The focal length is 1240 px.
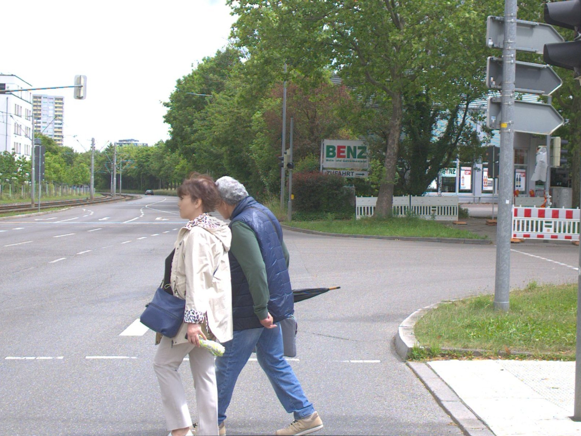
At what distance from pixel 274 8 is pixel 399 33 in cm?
1065

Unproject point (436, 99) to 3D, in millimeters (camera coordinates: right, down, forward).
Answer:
(5921, -4771, 50580)

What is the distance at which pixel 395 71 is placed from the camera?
45.1 m

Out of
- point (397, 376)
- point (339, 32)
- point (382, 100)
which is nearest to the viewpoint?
point (397, 376)

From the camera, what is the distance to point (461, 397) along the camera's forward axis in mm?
9159

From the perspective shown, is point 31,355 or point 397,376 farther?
point 31,355

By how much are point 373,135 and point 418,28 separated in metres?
7.34

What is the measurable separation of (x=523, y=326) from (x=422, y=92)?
37910 millimetres

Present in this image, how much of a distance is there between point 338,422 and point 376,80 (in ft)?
128

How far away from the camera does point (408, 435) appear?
7961mm

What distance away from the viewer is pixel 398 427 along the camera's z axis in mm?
8209

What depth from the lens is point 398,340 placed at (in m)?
12.9

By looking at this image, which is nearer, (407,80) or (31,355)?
(31,355)

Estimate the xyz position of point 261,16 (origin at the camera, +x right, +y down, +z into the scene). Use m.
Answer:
(-1.01, -6.99, 43.33)

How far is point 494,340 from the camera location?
11692 millimetres

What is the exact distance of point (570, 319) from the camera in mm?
14039

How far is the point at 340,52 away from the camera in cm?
4657

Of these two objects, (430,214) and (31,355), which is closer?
(31,355)

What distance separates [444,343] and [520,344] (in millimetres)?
748

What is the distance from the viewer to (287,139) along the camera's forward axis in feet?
194

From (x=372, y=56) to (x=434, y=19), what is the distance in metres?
4.61

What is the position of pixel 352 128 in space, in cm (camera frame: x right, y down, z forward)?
(260, -376, 5262)

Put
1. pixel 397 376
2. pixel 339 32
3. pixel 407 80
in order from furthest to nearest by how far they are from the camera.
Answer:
1. pixel 407 80
2. pixel 339 32
3. pixel 397 376
